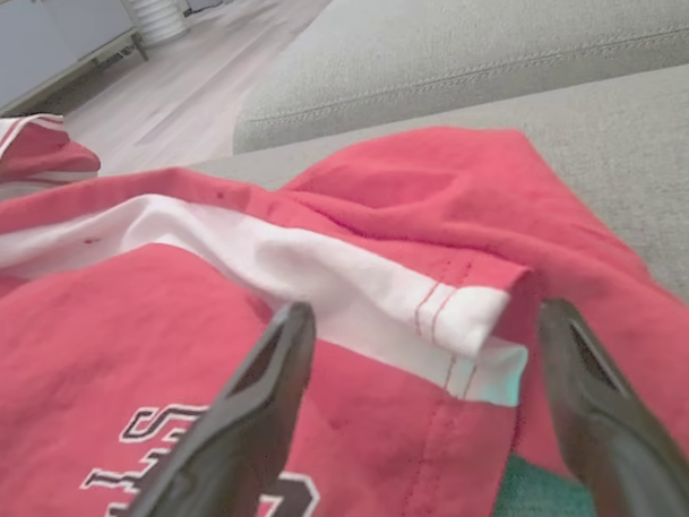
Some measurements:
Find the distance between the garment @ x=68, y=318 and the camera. 16.8 cm.
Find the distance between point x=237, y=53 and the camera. 253.4 cm.
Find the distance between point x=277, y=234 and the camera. 15.4 cm.
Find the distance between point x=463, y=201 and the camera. 12.6 cm.
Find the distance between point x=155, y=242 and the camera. 18.9 cm.
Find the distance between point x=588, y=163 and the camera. 21.4 cm.
